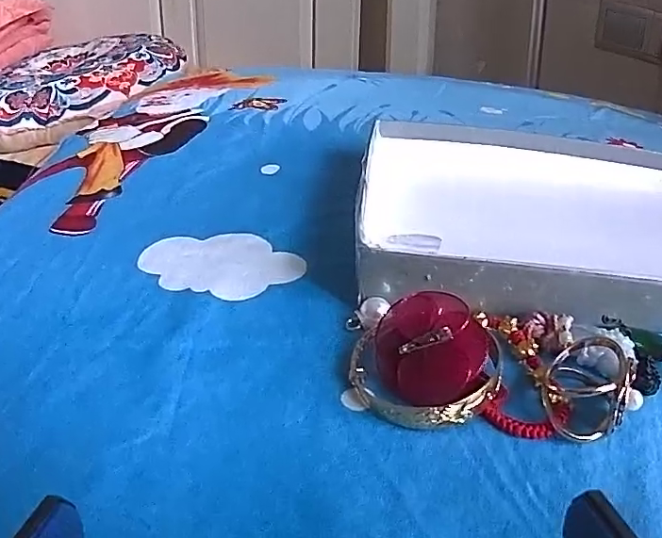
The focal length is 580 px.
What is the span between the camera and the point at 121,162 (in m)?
0.417

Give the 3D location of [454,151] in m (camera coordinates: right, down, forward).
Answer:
(0.084, -0.082, 0.389)

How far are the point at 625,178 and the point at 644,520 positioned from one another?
280 millimetres

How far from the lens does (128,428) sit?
20.5cm

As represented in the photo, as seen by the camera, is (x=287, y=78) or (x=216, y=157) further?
(x=287, y=78)

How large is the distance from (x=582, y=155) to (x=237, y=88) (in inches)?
12.70

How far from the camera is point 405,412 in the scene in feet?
0.669

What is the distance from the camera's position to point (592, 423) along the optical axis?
0.665ft

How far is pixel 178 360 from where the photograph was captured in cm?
23.7

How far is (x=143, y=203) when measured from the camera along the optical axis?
36.0 centimetres

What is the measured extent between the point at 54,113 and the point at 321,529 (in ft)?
2.285

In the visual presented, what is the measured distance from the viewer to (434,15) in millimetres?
888

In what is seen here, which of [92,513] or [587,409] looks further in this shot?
[587,409]

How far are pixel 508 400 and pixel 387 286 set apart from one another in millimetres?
73

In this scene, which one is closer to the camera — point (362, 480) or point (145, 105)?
point (362, 480)

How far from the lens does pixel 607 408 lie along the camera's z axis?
0.684 ft

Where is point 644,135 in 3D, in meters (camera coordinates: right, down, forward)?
(0.306, -0.139, 0.505)

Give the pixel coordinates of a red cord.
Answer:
(520,429)
